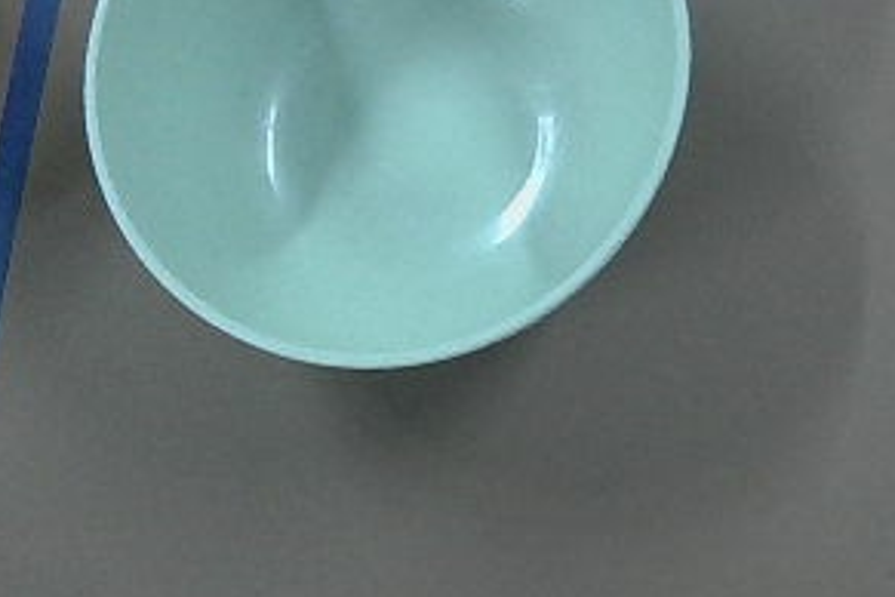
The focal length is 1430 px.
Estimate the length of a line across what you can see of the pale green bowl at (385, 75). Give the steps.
Actual size ≈ 13.4 cm
Edges: (87, 72), (687, 72)
Size in the image = 687 − 87 = 600 px
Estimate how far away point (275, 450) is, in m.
0.359
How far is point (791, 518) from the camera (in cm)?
34.0
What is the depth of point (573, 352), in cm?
35.4
